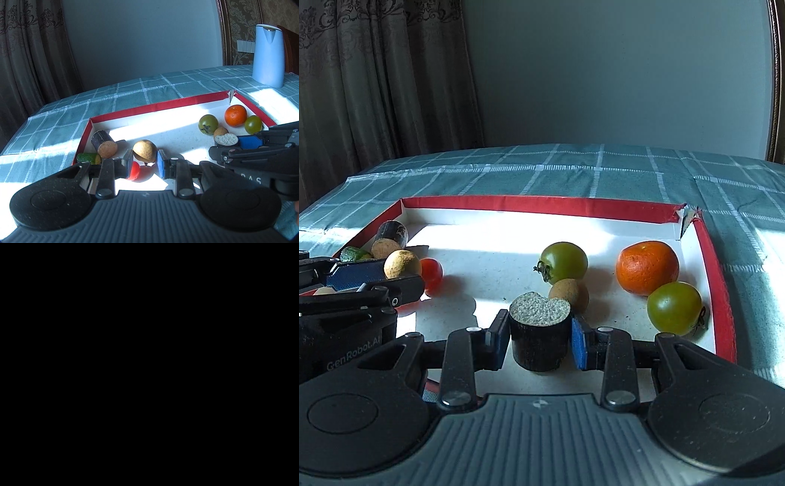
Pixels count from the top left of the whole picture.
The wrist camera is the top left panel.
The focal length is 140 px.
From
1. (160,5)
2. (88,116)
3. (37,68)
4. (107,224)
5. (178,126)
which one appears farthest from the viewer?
(160,5)

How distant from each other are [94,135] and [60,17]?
51.65 inches

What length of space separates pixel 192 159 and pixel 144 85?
0.356 m

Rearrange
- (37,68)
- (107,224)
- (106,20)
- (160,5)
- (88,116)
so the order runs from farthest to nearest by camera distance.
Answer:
(106,20)
(160,5)
(37,68)
(88,116)
(107,224)

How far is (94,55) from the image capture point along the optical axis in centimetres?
105.4

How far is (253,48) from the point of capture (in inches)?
28.89

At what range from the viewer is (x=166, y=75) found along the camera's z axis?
0.557 m

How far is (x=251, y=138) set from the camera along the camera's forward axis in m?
0.138

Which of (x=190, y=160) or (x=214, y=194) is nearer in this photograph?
(x=214, y=194)

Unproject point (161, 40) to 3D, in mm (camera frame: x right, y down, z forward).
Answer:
(118, -592, 943)

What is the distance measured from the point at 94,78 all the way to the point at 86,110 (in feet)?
2.953

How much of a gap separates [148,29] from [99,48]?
0.438m

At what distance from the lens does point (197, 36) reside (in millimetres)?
872

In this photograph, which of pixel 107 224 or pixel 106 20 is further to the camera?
pixel 106 20

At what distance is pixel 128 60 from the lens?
106.1cm

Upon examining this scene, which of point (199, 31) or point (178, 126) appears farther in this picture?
point (199, 31)

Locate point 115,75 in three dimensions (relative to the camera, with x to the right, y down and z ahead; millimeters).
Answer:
(-261, -376, 1140)

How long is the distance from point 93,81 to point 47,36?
0.619 metres

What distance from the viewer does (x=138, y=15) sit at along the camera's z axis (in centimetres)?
84.9

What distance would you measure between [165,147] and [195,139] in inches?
2.06

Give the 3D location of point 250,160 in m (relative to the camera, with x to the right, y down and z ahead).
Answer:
(0.092, 0.037, 0.092)

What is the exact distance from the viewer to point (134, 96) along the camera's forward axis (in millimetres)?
411

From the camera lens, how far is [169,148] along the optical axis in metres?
0.212
